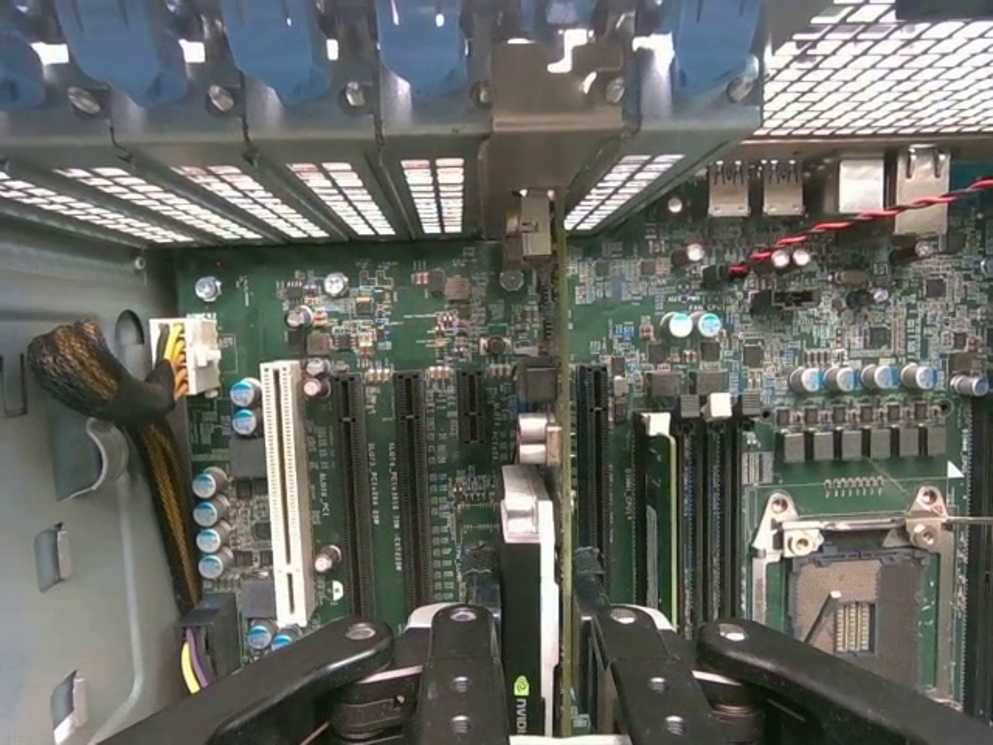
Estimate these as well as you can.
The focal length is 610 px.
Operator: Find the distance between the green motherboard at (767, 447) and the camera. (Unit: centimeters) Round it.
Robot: 21
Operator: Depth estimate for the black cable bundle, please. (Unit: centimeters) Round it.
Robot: 13
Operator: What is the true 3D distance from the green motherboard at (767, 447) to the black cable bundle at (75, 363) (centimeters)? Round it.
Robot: 21
